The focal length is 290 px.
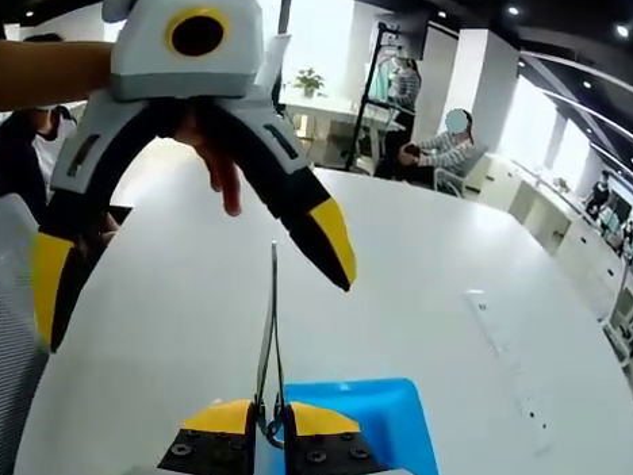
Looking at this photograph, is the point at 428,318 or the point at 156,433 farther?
the point at 428,318

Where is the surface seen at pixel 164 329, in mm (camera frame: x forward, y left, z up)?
(259, 159, -95)

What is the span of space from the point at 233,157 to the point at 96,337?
244 millimetres

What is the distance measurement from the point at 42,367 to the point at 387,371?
1.297 ft

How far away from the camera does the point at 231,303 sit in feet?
1.029

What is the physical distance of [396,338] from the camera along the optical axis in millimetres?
323

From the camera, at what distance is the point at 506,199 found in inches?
103.95

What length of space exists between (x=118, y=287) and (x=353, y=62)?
3.998 m

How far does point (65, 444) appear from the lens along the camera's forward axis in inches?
4.73

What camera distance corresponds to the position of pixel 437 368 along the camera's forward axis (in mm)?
296

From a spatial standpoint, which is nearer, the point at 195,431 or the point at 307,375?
the point at 195,431

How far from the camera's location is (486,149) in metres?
1.954

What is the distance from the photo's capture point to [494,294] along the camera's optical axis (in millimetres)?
456

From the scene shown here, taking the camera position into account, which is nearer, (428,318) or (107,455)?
(107,455)

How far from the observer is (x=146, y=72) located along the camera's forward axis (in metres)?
0.099

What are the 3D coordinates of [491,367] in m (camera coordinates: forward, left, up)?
(0.311, -0.250, -0.165)

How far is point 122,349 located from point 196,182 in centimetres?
41.7
